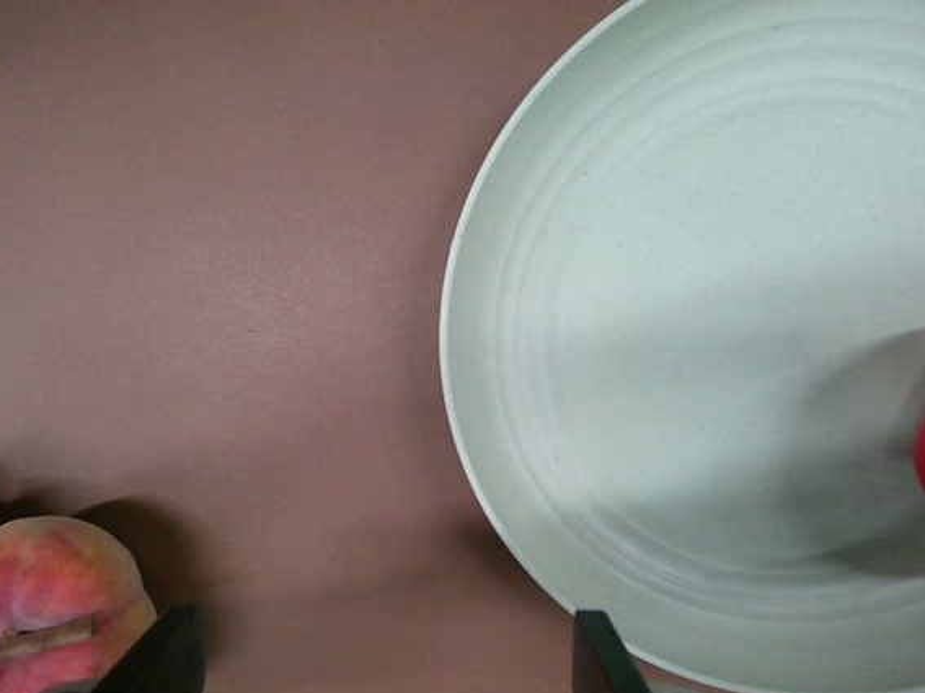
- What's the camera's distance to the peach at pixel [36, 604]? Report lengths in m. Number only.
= 0.205
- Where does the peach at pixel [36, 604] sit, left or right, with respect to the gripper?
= left
